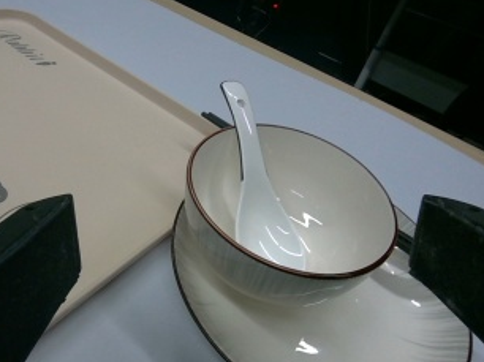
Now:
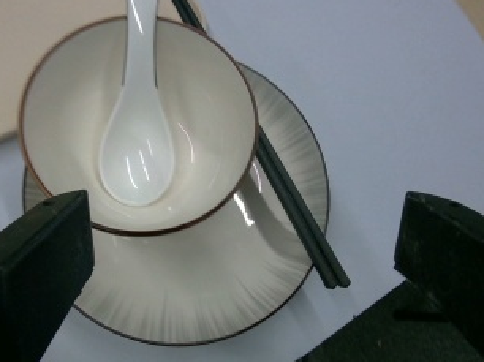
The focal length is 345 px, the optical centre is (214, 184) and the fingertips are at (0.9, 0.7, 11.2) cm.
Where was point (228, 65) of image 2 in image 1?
[327, 147]
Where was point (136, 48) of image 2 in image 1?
[248, 147]
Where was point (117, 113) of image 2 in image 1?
[242, 202]
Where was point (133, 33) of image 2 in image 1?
[244, 136]
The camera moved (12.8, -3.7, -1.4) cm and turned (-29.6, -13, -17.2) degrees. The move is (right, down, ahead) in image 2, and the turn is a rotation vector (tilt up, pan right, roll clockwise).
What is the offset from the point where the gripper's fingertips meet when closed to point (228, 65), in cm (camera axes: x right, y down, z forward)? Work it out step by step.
In image 1: (327, 147)
Lens distortion: small
Without the rotation = (327, 147) rotated by (29.6, 13, 17.2) degrees = (499, -14)
Disparity in x = 499 - 228 = 271 px
Pixels from centre = 499 - 214 = 285 px
Depth = (focal length · move right - pixels from centre · move ahead) / disparity = (345 · 12.8 - 285 · (-1.4)) / 271 = (4416 - (-399)) / 271 = 4815 / 271 = 17.8 cm
Right of the camera = (x - centre x) · depth / focal length = (228 - 214) · 17.8 / 345 = 0.7 cm
Down from the camera = (y - centre y) · depth / focal length = (65 - 184) · 17.8 / 345 = -6.1 cm
Offset = (right, down, depth) - fingertips = (0.7, -6.1, 17.8) - (0.9, 0.7, 11.2) = (-0.2, -6.8, 6.6) cm
Between the fingers? no
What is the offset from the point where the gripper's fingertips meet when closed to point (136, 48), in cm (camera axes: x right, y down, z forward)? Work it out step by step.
In image 1: (248, 147)
Lens distortion: small
Without the rotation = (248, 147) rotated by (29.6, 13, 17.2) degrees = (393, -40)
Disparity in x = 393 - 136 = 257 px
Pixels from centre = 393 - 214 = 179 px
Depth = (focal length · move right - pixels from centre · move ahead) / disparity = (345 · 12.8 - 179 · (-1.4)) / 257 = (4416 - (-250.6)) / 257 = 4666.6 / 257 = 18.2 cm
Right of the camera = (x - centre x) · depth / focal length = (136 - 214) · 18.2 / 345 = -4.1 cm
Down from the camera = (y - centre y) · depth / focal length = (48 - 184) · 18.2 / 345 = -7.2 cm
Offset = (right, down, depth) - fingertips = (-4.1, -7.2, 18.2) - (0.9, 0.7, 11.2) = (-5.0, -7.9, 7.0) cm
Between the fingers? no
